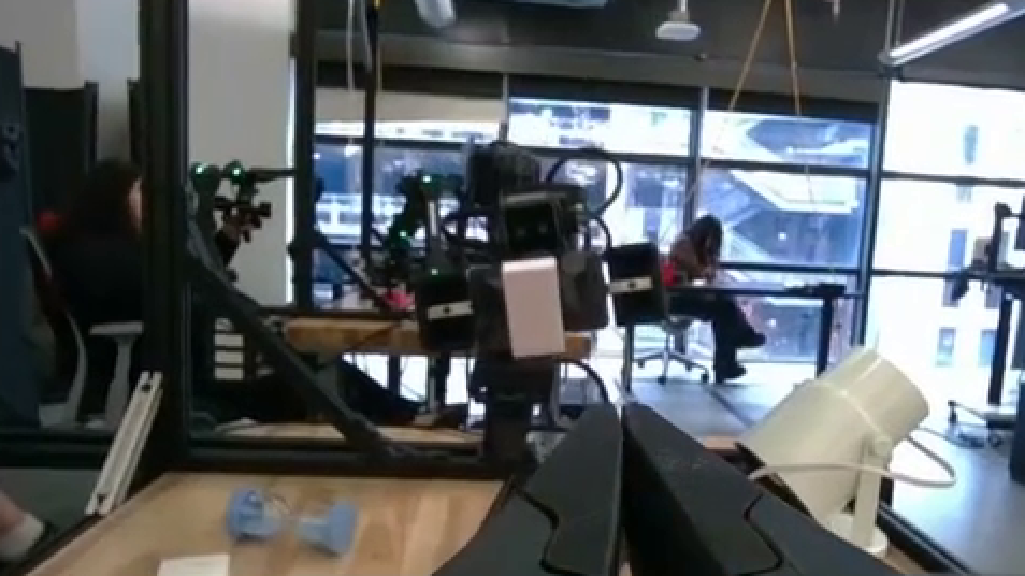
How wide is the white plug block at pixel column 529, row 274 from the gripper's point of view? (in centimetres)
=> 3.7 cm
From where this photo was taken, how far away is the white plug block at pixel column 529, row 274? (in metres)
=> 0.458 m
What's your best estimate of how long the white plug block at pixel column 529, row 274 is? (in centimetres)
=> 6.3 cm
